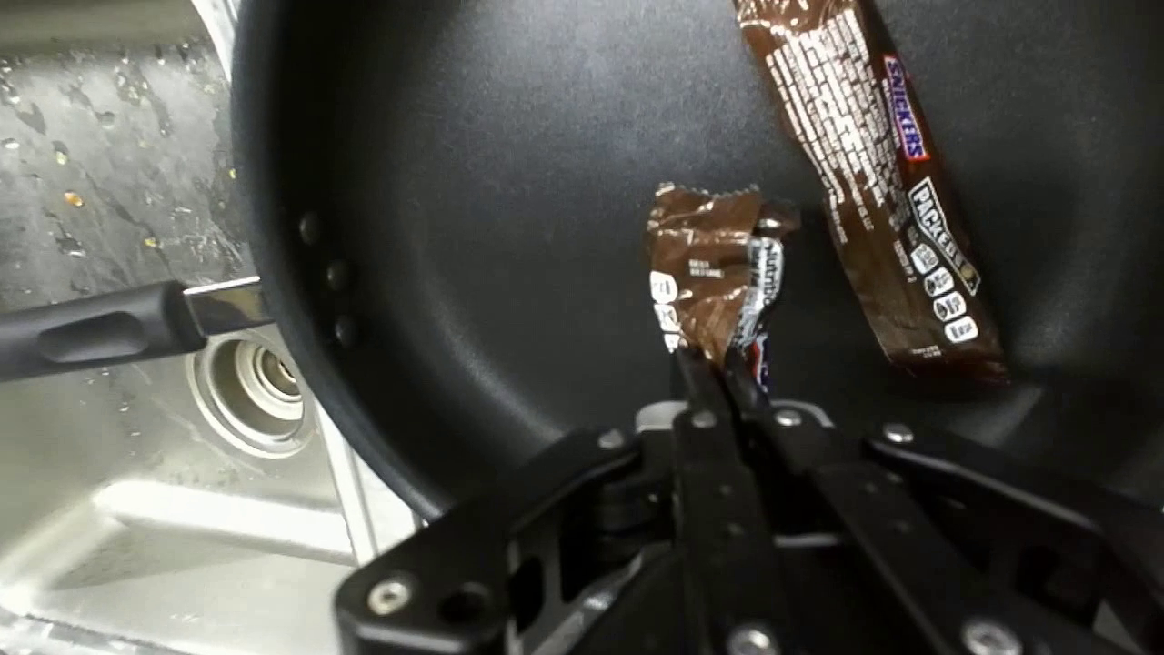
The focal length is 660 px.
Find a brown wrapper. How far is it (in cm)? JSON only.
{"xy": [818, 39], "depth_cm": 17.8}
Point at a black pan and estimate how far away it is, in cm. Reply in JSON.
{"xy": [466, 130], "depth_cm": 23.8}
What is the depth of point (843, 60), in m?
0.18
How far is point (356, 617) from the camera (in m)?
0.08
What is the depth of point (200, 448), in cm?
56.0
